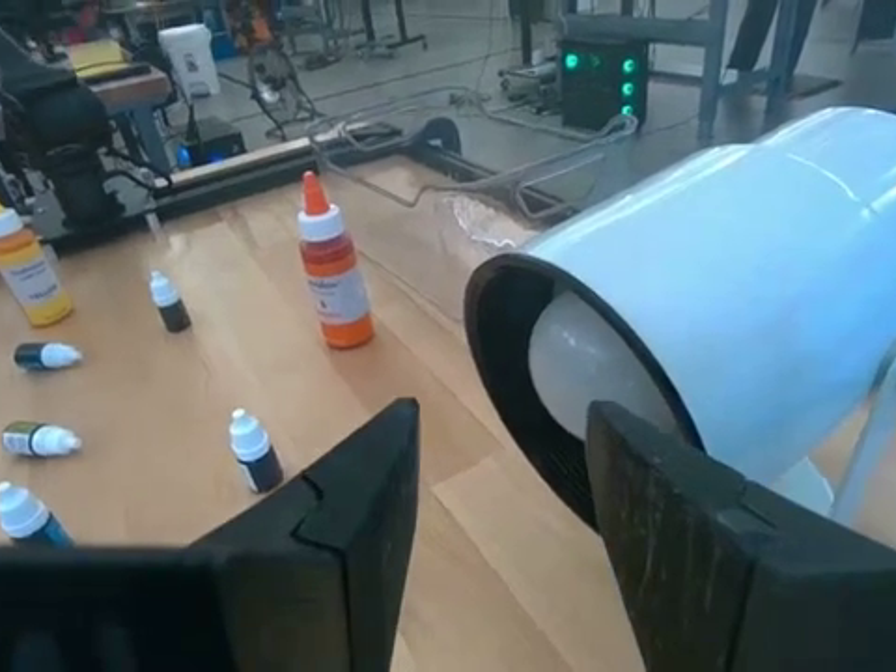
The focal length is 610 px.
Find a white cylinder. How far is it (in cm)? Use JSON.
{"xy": [775, 254], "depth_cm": 16.1}
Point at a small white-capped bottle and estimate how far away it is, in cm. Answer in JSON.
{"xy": [28, 523], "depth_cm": 27.3}
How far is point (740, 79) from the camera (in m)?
3.37
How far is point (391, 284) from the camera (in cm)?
48.0
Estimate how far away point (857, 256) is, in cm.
16.7
